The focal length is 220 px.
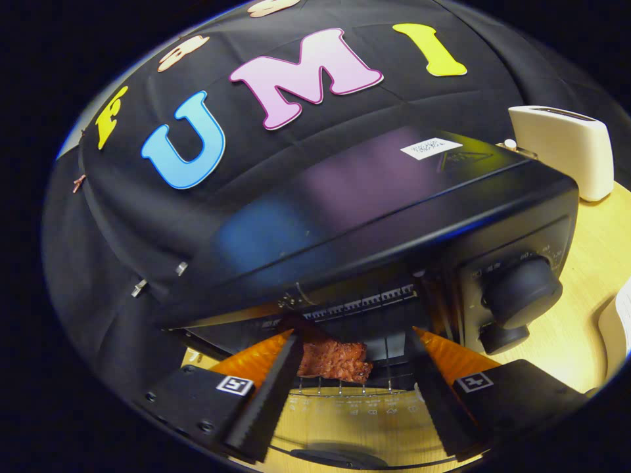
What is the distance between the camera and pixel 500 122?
1.300ft

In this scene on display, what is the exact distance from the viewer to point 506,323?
0.185 ft

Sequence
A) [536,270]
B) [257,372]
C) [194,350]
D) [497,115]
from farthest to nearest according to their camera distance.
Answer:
1. [497,115]
2. [194,350]
3. [257,372]
4. [536,270]

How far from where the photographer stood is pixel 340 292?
7.6 cm

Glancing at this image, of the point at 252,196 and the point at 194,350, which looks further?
the point at 252,196

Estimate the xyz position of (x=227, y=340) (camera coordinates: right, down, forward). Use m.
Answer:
(-0.110, 0.135, 0.210)

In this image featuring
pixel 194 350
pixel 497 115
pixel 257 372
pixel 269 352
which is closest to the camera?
pixel 257 372

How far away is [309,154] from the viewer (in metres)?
0.547

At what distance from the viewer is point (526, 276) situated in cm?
5.2

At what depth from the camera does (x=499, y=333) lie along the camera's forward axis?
0.266 feet

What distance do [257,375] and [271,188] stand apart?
589mm

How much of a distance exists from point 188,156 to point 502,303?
76.6cm

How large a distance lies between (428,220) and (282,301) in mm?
67

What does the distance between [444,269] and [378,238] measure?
0.090 ft

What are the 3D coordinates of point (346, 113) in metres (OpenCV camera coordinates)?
(0.063, -0.369, 0.471)

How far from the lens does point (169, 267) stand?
0.788 metres

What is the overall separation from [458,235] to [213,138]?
672 mm

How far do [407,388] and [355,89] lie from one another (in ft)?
2.203

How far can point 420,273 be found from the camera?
67mm

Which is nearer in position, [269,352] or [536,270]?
[536,270]

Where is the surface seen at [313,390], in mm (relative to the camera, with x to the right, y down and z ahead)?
(-14, 206, 191)

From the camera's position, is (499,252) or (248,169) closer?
(499,252)

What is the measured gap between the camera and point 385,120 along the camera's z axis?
1.541 ft
